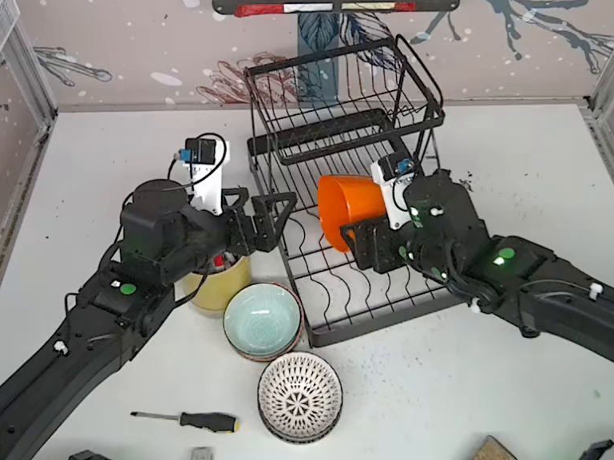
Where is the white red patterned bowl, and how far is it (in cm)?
(295, 390), 81.7 cm
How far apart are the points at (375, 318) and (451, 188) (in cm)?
36.0
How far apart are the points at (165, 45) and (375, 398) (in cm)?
75.4
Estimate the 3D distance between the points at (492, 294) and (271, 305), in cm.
39.4
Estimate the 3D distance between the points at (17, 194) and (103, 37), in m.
0.355
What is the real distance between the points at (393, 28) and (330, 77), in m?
0.162
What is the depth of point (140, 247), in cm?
59.6
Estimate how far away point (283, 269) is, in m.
0.961
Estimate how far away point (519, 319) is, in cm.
58.0
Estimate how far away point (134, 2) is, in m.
1.093
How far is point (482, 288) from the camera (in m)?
0.588
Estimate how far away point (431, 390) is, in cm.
86.4
